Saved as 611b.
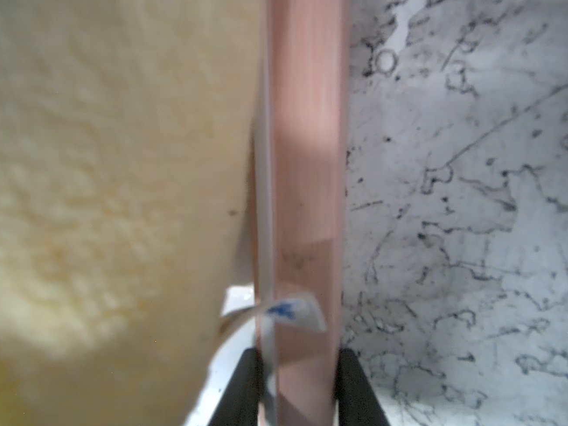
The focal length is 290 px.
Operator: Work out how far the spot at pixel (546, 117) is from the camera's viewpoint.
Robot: 6.7 centimeters
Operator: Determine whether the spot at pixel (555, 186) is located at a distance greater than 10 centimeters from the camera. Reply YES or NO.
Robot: NO
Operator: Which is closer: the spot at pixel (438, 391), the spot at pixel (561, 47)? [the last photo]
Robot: the spot at pixel (561, 47)
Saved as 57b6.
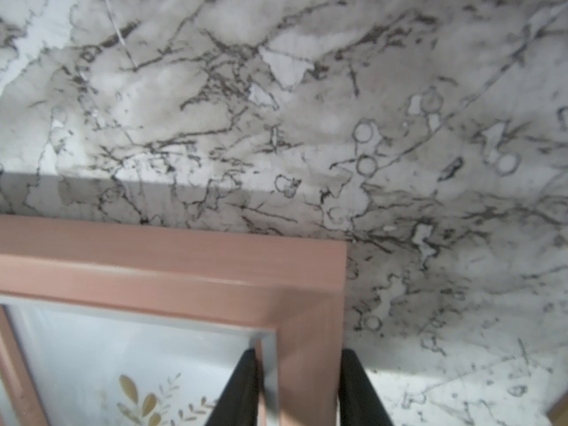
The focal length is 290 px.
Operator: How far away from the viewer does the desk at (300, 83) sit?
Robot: 7.4 centimeters
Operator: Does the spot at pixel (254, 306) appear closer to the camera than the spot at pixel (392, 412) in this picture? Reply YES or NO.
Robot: YES
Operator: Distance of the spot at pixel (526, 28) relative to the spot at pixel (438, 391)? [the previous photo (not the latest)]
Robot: 9.6 centimeters
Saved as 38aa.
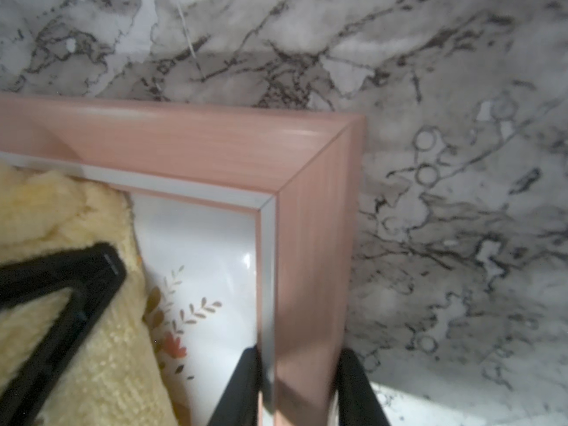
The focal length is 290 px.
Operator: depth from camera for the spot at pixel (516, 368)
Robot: 7.8 centimeters
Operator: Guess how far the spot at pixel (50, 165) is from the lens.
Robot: 9.3 centimeters
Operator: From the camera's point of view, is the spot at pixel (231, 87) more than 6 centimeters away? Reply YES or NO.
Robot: YES
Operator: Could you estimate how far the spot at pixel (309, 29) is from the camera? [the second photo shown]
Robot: 7.0 centimeters
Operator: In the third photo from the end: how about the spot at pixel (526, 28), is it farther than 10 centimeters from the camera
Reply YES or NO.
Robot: NO
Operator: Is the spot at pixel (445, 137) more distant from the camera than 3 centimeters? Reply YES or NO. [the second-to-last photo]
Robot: YES
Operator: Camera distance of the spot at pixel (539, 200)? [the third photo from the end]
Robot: 7.2 centimeters
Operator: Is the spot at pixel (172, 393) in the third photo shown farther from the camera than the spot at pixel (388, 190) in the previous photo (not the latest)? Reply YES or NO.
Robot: YES
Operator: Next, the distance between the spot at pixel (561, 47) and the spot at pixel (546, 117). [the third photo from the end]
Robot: 1.5 centimeters
